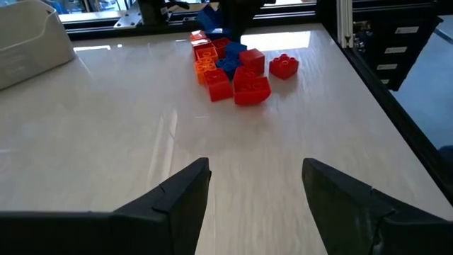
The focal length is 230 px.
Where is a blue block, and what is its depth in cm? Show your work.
Pixel: (235, 48)
Opposite edges: (225, 49), (242, 50)
Span in the image = √((242 − 225)² + (50 − 49)²) = 17 px
Real span ≈ 2.7 cm
Depth = focal length × real span ÷ span in the image = 230 × 2.7 ÷ 17 = 36.5 cm
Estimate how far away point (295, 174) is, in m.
0.235
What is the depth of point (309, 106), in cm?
30.3
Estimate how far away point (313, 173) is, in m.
0.090
